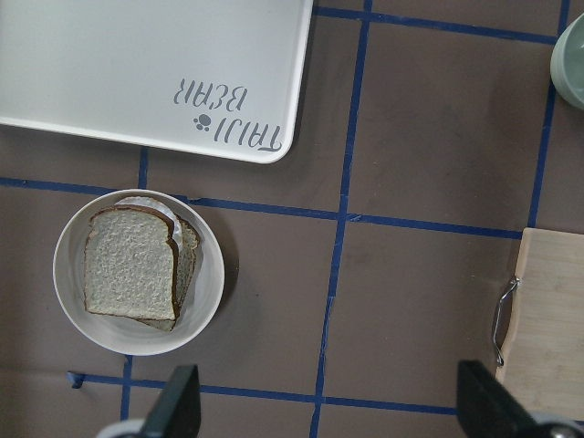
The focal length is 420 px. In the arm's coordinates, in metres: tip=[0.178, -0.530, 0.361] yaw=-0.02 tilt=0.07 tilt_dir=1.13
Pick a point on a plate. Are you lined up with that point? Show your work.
Plate: pixel (122, 335)
Going straight down, the gripper lands at: (296, 252)
Offset right in the image ≈ -0.213 m
Offset up in the image ≈ -0.094 m
Image right, in the arm's axes = (cos(yaw), sin(yaw)) = (cos(-0.02), sin(-0.02)) = (1.000, -0.020)
Image up, in the arm's axes = (-sin(yaw), cos(yaw)) = (0.020, 1.000)
Move = offset right · image right + offset up · image up = -0.213 · (1.000, -0.020) + (-0.094) · (0.020, 1.000) = (-0.215, -0.090) m
Goal = tip + move = (0.178, -0.530) + (-0.215, -0.090) = (-0.037, -0.620) m
Distance to move = √((-0.215)² + (-0.090)²) = 0.233 m
Lined up (within 0.02 m)? 0.233 ≥ 0.02, so no
